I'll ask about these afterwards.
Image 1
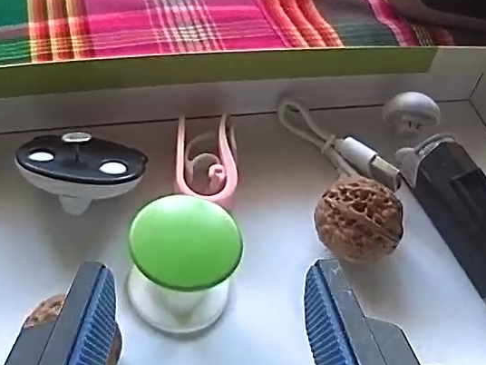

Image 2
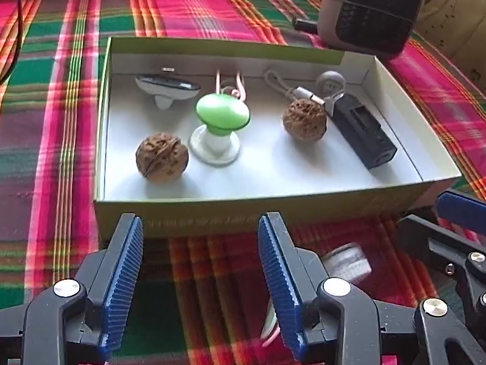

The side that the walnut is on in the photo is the left.
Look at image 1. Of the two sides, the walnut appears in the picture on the right.
